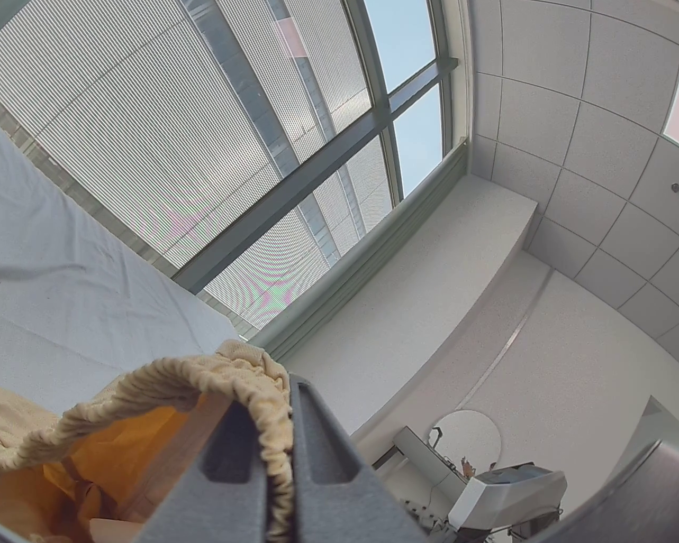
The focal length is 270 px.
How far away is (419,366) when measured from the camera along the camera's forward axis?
6.489ft

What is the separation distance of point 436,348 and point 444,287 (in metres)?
0.495

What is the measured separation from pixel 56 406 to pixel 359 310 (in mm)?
2124

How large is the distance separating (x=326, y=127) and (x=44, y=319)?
1.594m

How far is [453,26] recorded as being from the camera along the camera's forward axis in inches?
64.06

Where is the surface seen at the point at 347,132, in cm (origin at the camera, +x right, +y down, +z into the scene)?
(8.0, -85.3, 158.5)

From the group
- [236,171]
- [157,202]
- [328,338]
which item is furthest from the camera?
[328,338]

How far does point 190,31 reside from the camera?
27.79 inches

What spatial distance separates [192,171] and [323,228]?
98.0 cm

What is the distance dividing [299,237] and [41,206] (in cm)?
139.0

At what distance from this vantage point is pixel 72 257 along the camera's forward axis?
47.0 cm

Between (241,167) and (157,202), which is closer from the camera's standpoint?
(157,202)

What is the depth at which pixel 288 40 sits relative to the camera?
3.340 ft

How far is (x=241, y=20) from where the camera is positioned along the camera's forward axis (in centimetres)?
81.6

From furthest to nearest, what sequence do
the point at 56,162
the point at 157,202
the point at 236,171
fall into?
1. the point at 236,171
2. the point at 157,202
3. the point at 56,162

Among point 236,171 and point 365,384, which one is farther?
point 365,384

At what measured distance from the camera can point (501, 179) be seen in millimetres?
2541

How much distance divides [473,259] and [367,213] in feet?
3.326

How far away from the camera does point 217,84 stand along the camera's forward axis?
91.5 cm

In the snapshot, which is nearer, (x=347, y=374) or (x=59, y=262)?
(x=59, y=262)

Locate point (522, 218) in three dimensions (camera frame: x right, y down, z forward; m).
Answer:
(1.739, -0.444, 2.401)

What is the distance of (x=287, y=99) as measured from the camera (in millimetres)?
1205

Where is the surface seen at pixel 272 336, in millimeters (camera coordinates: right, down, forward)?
(-443, 454, 1839)
